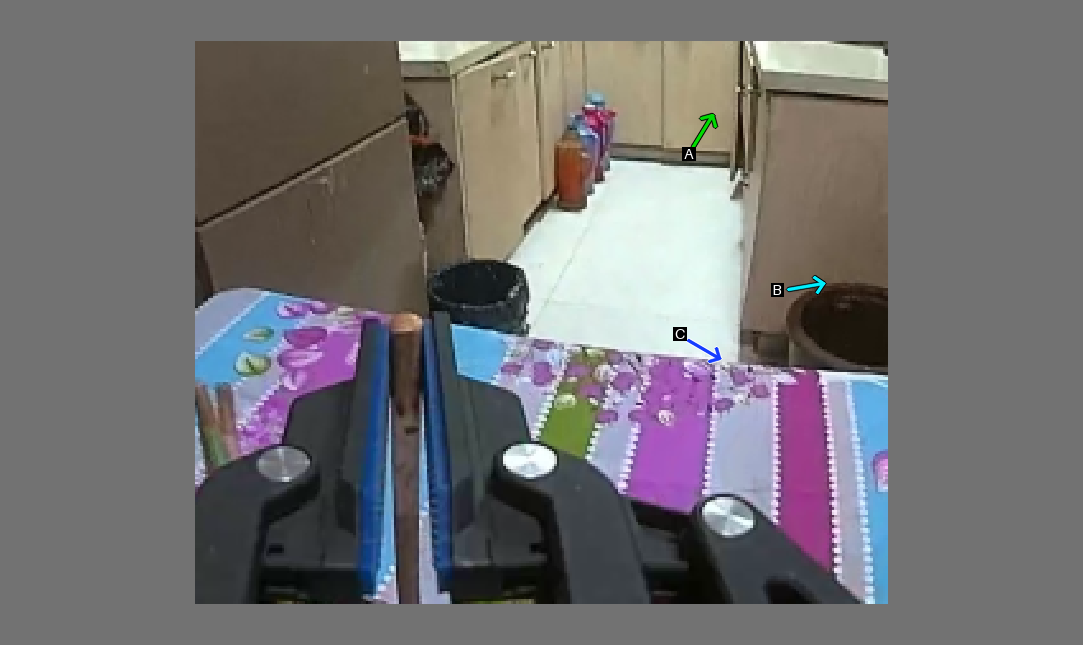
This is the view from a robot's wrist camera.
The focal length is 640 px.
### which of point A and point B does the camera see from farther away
point A

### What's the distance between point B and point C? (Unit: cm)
roughly 36cm

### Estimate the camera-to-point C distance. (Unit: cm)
roughly 177cm

